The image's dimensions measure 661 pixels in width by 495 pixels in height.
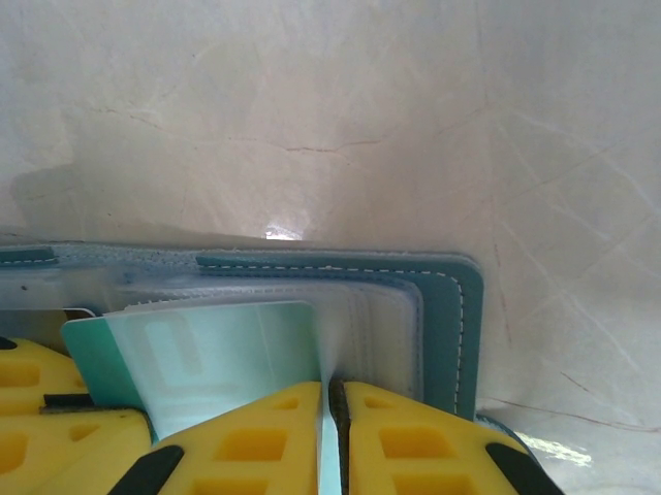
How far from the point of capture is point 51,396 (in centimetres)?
9.2

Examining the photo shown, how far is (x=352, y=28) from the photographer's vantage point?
6.1 cm

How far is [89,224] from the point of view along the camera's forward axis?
0.315ft

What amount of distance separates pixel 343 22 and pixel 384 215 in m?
0.032

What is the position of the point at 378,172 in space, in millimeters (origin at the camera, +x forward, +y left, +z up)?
(71, -9, 13)

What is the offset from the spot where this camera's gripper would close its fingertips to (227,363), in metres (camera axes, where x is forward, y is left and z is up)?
(0.001, 0.024, 0.008)

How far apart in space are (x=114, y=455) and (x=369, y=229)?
0.072m

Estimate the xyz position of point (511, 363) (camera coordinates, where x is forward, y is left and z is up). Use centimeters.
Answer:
(8.2, -3.8, -2.3)

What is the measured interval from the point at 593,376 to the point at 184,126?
93 millimetres

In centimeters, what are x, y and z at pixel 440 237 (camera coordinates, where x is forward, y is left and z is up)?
(7.3, -2.1, 0.2)

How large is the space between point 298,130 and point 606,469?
0.320ft

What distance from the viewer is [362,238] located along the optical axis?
0.078 meters

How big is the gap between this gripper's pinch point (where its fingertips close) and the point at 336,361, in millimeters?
13

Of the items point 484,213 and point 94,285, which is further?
point 94,285

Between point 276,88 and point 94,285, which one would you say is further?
point 94,285

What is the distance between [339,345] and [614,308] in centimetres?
5.1

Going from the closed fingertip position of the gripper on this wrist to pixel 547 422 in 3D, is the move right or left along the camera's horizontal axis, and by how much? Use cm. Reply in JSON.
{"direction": "right", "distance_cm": 4.6}

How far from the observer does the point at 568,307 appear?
7.3cm

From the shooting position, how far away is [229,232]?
86mm

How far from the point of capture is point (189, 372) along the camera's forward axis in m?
0.098

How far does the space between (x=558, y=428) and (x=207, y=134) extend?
95 mm

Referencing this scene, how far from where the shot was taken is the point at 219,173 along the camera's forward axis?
80 millimetres

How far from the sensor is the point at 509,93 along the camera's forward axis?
0.059 metres

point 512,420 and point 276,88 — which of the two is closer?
point 276,88
